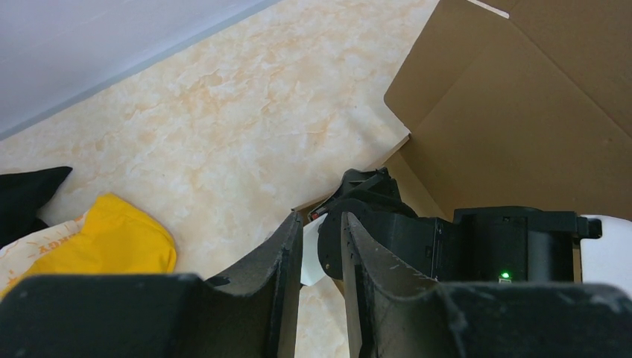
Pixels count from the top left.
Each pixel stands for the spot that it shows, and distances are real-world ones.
> Work out how far pixel column 85, row 101 is from pixel column 609, row 114.
666 mm
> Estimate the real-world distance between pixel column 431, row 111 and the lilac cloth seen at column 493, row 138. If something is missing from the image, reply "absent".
absent
> What's the camera depth reading for the white-and-yellow cloth seen at column 112, row 242? If something is missing from the image, reply "absent".
426 mm
> Estimate how far from the lens pixel column 431, row 204 is.
452 mm
